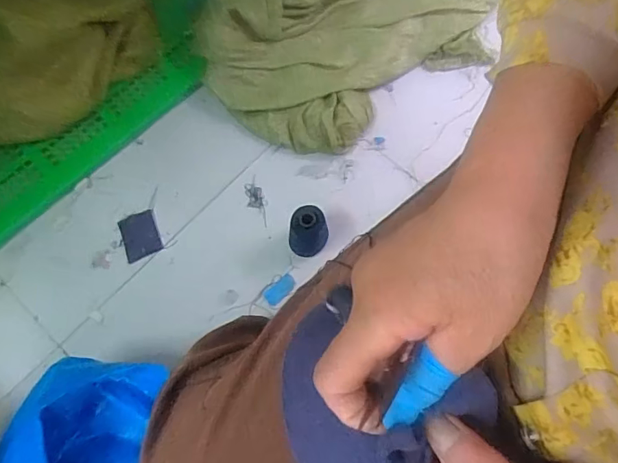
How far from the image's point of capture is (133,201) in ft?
2.865

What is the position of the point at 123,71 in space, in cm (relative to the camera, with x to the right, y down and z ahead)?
(-34.3, -29.5, 92.0)

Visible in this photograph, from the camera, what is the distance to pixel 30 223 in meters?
0.878

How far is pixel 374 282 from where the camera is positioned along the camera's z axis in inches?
8.58

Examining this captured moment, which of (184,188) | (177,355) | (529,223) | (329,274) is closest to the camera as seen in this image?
(529,223)

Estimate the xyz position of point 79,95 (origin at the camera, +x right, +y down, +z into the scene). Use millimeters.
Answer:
(-408, -243, 886)

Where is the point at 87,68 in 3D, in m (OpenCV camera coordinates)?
(-0.386, -0.283, 0.869)

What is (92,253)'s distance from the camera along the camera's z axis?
33.95 inches

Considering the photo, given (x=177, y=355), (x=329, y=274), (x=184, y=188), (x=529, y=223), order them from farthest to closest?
(x=184, y=188), (x=177, y=355), (x=329, y=274), (x=529, y=223)

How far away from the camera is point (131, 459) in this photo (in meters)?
0.738

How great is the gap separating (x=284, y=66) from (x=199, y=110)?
6.83 inches

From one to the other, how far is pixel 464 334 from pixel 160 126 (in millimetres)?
820

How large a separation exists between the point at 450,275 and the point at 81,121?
876mm

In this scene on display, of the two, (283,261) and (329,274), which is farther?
(283,261)

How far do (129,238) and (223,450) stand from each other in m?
0.631

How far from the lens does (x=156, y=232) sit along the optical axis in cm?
86.0

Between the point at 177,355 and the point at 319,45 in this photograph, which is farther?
the point at 319,45

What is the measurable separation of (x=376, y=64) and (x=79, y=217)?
59.9cm

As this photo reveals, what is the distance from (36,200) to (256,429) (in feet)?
2.463

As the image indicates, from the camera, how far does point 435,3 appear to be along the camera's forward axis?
37.47 inches

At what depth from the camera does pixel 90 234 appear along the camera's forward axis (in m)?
0.870

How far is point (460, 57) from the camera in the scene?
93.2cm

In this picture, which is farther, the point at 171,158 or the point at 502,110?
the point at 171,158
